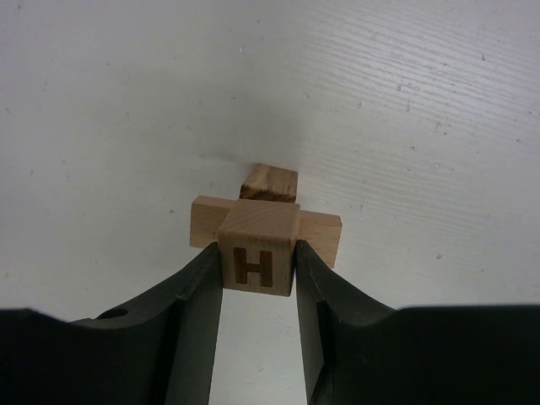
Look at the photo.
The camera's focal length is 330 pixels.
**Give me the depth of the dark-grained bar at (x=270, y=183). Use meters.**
0.185 metres

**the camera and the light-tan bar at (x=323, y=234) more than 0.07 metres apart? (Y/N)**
Y

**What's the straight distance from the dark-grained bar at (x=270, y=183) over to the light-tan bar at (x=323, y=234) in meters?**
0.043 metres

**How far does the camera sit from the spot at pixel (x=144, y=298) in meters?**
0.086 metres

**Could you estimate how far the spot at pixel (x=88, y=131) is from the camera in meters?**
0.232 metres

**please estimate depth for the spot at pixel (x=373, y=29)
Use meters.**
0.196 metres

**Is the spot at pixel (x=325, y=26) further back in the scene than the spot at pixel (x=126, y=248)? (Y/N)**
N

